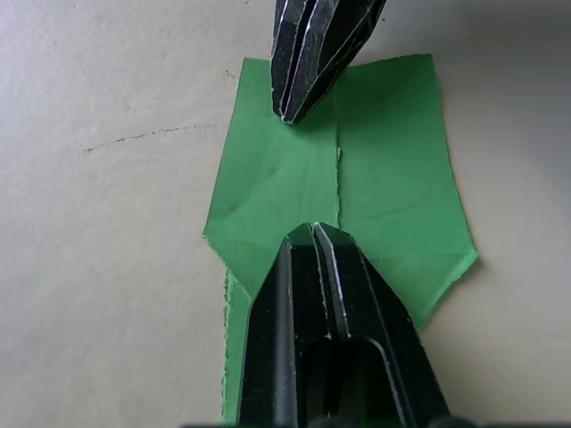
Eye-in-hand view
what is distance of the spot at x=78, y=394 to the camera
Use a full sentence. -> In this image, the depth of the spot at x=78, y=394 is roughly 3.5in.
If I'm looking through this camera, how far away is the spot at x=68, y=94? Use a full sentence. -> In this image, the depth of the spot at x=68, y=94 is roughly 5.4in.
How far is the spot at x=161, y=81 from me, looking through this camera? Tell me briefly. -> The scene depth at the spot at x=161, y=81 is 5.4in.
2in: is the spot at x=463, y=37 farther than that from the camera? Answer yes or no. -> Yes
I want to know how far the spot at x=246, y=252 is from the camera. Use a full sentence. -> From where the picture was taken, the spot at x=246, y=252 is about 4.1in away.
